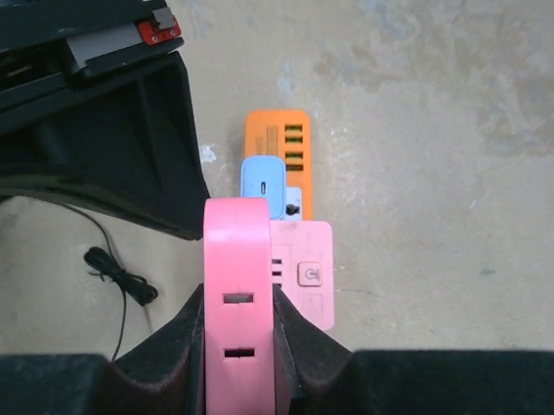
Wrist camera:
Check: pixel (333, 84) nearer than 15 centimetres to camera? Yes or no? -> No.
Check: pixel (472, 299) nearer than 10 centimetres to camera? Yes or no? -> No.
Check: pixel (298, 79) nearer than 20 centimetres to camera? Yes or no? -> No.
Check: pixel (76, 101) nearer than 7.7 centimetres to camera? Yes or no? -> No.
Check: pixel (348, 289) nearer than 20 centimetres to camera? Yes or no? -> No.
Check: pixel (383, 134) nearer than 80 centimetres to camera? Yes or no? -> Yes.
